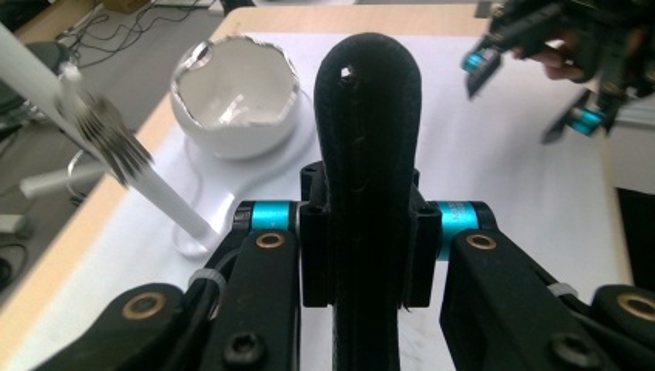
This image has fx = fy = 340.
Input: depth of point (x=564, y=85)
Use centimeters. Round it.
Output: It's 39 centimeters away.
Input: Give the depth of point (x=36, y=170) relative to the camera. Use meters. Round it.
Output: 1.49 meters.
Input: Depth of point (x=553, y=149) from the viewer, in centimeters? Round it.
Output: Its depth is about 34 centimeters.
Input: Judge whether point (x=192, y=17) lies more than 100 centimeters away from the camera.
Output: Yes
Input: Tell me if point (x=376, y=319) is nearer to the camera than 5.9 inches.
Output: Yes
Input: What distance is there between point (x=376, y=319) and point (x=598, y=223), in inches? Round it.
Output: roughly 12 inches
